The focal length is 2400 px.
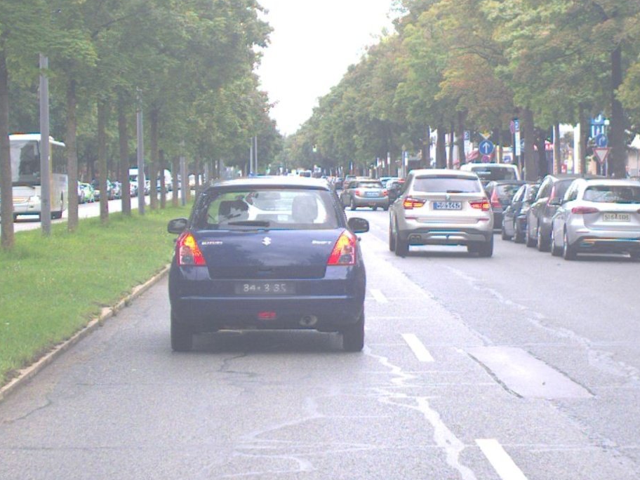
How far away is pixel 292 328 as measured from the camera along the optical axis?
19.6m

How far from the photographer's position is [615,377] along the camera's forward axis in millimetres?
18228

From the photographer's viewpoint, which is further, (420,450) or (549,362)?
(549,362)

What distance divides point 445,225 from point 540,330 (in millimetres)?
20936

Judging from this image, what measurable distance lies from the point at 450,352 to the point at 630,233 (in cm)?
2409

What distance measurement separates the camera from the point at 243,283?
19.6m

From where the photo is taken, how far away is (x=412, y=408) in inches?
622

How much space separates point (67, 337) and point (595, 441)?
23.4ft

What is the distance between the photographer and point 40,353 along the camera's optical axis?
1815cm

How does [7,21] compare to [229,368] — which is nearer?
[229,368]

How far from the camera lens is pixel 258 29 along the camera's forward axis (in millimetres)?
63174

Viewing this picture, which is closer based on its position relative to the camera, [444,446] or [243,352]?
[444,446]

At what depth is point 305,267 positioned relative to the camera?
1952 centimetres

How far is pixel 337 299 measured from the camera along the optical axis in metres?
19.5

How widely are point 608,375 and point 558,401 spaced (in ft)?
5.75

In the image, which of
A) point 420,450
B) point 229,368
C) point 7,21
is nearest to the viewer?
point 420,450

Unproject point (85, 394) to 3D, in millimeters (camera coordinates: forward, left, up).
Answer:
(16747, 1632, -1063)

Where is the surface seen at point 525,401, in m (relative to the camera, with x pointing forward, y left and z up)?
(16.30, -1.39, -1.09)

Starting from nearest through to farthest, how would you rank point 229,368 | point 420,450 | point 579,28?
point 420,450, point 229,368, point 579,28

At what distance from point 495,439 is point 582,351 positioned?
6651 millimetres

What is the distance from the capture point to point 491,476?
1215 cm

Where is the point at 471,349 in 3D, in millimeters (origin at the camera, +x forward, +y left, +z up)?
(20921, -1312, -951)

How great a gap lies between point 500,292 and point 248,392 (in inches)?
560
